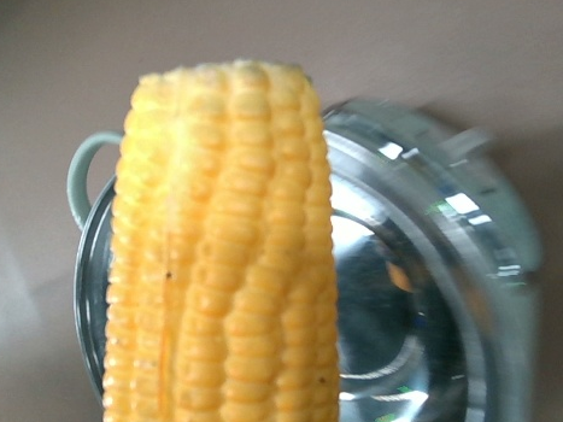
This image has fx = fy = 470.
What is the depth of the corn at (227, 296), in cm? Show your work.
True size ~ 4.4 cm
Edge pixels: (109, 296), (335, 296)
Size in the image = 335 - 109 = 226 px
Distance from the camera = focal length * true size / size in the image = 470 * 4.4 / 226 = 9.2 cm
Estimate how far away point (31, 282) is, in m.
0.504
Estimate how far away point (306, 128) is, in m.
0.090
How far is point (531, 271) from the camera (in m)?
0.274
